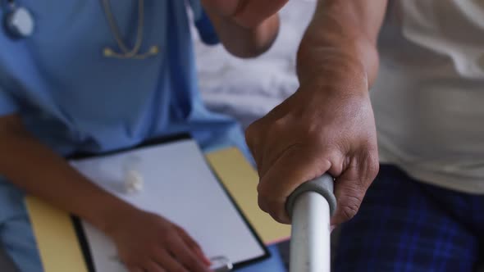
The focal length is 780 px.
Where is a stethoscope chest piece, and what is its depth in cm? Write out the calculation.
Position in the image: (19, 22)
Opposite edges: (12, 7), (25, 37)
Apparent size = √((25 - 12)² + (37 - 7)²) = 33 px
Real size ≈ 4.8 cm
Distance = focal length × real size / apparent size = 780 × 4.8 / 33 = 113.5 cm
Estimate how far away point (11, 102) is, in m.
1.194
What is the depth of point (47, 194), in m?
1.162
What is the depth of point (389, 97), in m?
1.229
